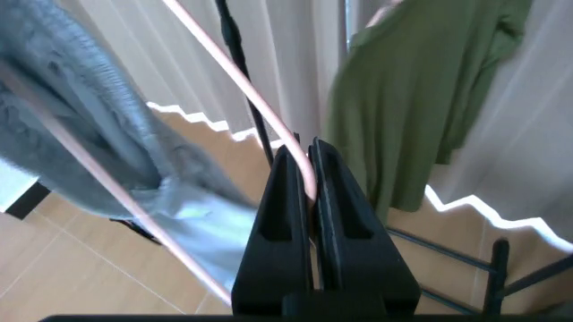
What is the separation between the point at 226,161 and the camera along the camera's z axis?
1.37m

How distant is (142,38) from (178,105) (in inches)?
14.10

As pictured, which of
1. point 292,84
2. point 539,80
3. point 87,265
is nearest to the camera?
point 539,80

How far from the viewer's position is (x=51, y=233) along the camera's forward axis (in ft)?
4.63

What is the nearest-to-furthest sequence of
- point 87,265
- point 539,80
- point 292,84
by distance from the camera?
point 539,80 < point 292,84 < point 87,265

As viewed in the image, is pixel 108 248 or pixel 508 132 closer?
pixel 508 132

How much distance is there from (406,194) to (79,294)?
135.1 cm

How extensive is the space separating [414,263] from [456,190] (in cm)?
32.6

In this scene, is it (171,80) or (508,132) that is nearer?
(508,132)

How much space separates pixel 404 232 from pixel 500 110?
1.633 ft

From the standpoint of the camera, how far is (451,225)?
1025mm

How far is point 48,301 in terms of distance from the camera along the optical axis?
1.22 m

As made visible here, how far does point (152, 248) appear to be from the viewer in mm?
1267

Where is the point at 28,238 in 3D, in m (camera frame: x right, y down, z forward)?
(-1.252, 0.376, 1.416)

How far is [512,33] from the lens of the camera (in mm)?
468

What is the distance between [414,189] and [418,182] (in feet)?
0.08

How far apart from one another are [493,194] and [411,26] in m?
0.94

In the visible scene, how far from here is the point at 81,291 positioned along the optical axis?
4.009ft

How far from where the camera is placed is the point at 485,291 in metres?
0.90

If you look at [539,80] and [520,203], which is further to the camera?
[520,203]

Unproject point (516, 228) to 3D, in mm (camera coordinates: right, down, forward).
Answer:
(791, 228, 984)

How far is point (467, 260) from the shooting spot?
0.95m

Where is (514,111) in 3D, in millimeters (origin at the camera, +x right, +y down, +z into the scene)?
(589, -129, 739)
